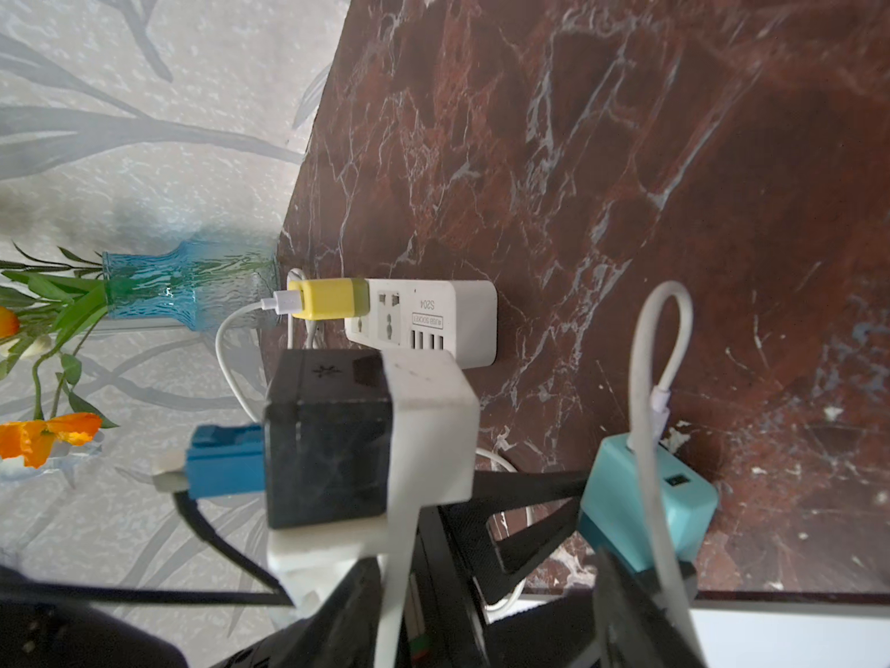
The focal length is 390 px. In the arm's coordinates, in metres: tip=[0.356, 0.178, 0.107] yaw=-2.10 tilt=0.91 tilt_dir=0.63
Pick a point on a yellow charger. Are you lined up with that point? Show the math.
Yellow charger: at (335, 297)
Spot straight below the gripper: (654, 466)
Gap right in the picture ≈ -0.210 m
Gap up in the picture ≈ 0.057 m
Picture right, in the arm's axes = (cos(yaw), sin(yaw)) = (cos(-2.10), sin(-2.10)) = (-0.505, -0.863)
Picture up, in the arm's axes = (-sin(yaw), cos(yaw)) = (0.863, -0.505)
Move = gap right × picture right + gap up × picture up = -0.210 × (-0.505, -0.863) + 0.057 × (0.863, -0.505) = (0.155, 0.152) m
New position = tip + move = (0.356, 0.178) + (0.155, 0.152) = (0.511, 0.330) m
Distance to move = √(0.155² + 0.152²) = 0.217 m
Lined up (within 0.02 m)? 0.217 ≥ 0.02, so no
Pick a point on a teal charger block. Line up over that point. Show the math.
Teal charger block: at (614, 528)
Spot straight below the gripper: (654, 466)
Gap right in the picture ≈ -0.007 m
Gap up in the picture ≈ -0.022 m
Picture right, in the arm's axes = (cos(yaw), sin(yaw)) = (cos(-2.10), sin(-2.10)) = (-0.505, -0.863)
Picture up, in the arm's axes = (-sin(yaw), cos(yaw)) = (0.863, -0.505)
Move = gap right × picture right + gap up × picture up = -0.007 × (-0.505, -0.863) + (-0.022) × (0.863, -0.505) = (-0.015, 0.017) m
New position = tip + move = (0.356, 0.178) + (-0.015, 0.017) = (0.341, 0.195) m
Distance to move = √((-0.015)² + 0.017²) = 0.023 m
Lined up before the move (within 0.02 m)? 0.023 ≥ 0.02, so no
